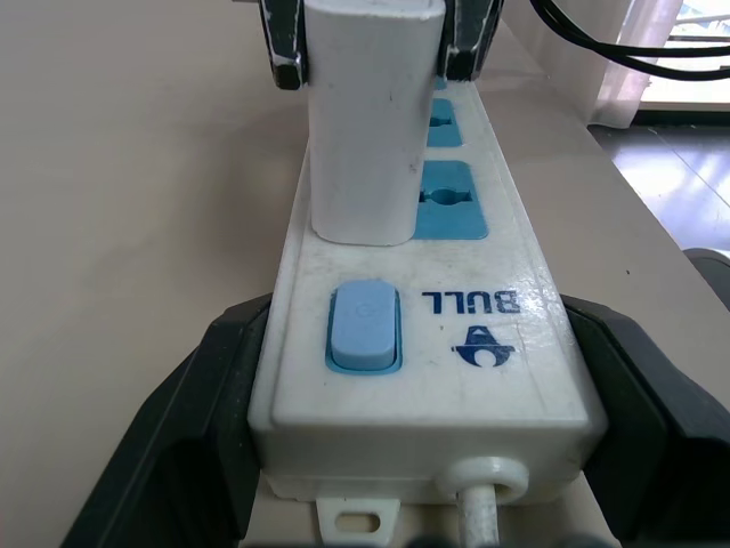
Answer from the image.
The point at (230, 373) — depth (millimetres)? Digits only.

71

The point at (615, 192) closer than the point at (656, 303)?

No

Is it more than 40 millimeters from the camera to the point at (639, 523)?

Yes

How far from the camera would you say the point at (509, 370) is (millimetres)? Digits only.

76

Please report the distance between the lens and the point at (299, 47). I need it in millimetres. Digits only.

71

